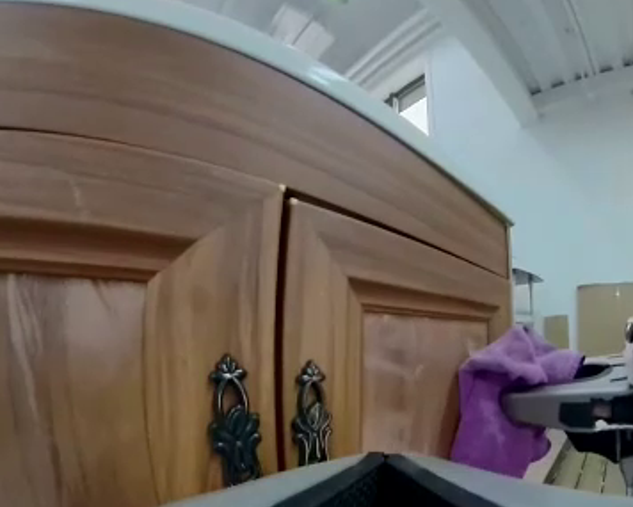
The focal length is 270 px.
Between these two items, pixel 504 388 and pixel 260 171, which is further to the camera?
pixel 504 388

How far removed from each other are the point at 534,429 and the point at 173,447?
24.4 cm

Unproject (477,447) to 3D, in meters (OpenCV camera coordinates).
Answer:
(0.127, 0.155, 0.154)

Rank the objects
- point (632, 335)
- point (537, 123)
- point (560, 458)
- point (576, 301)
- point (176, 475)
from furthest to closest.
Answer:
point (537, 123) > point (576, 301) > point (560, 458) > point (632, 335) > point (176, 475)

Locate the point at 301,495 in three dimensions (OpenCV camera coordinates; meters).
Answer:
(-0.009, 0.069, 0.060)

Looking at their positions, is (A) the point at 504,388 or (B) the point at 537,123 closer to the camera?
(A) the point at 504,388

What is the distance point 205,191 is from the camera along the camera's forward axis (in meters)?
0.117

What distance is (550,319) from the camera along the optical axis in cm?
156.4

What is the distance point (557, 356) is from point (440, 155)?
201mm

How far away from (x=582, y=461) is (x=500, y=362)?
3.365 feet

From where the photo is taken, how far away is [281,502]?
0.057 m

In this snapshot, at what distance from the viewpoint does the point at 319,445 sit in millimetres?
109

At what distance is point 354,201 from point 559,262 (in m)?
2.380

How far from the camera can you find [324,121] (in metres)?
0.160

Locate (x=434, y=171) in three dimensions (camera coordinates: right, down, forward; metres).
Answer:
(0.095, -0.072, 0.215)

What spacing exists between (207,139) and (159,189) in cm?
3.1

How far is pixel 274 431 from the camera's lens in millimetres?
104

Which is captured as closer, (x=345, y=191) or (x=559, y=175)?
(x=345, y=191)

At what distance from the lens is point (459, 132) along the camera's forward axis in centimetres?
284.0

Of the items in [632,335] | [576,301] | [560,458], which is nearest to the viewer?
[632,335]

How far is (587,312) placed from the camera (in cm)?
133.8

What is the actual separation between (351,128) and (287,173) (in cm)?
6.1

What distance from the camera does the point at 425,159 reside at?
0.691 ft
